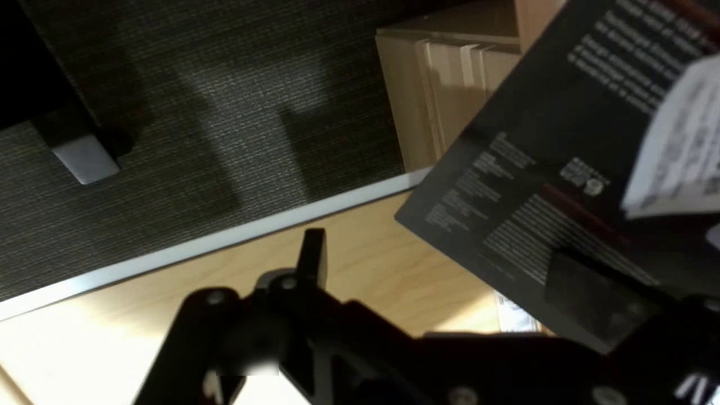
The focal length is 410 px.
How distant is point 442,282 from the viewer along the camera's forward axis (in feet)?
0.757

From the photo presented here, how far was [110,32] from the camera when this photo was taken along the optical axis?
2.524ft

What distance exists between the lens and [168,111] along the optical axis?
0.840 meters

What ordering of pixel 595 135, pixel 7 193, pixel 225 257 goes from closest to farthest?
pixel 595 135 < pixel 225 257 < pixel 7 193

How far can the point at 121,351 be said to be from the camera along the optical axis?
0.695 feet

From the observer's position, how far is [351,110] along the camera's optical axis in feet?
2.964

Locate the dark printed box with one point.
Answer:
(523, 190)

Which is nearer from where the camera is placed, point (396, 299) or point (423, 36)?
point (396, 299)

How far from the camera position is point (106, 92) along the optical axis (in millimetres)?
807

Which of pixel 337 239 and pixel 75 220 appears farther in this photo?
pixel 75 220

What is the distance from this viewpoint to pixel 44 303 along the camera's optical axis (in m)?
0.195

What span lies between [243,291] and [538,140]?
15.6 centimetres

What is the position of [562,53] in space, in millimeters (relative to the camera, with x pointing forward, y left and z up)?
(120, -58, 44)

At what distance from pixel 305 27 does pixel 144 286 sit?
2.414ft

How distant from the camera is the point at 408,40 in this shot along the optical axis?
59.7cm

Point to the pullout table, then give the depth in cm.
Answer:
(383, 253), 21.7 cm

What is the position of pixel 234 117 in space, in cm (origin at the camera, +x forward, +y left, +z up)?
(86.8, 26.8, 18.1)

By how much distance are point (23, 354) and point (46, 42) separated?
78.4 centimetres

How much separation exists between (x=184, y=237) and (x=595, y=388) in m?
0.991
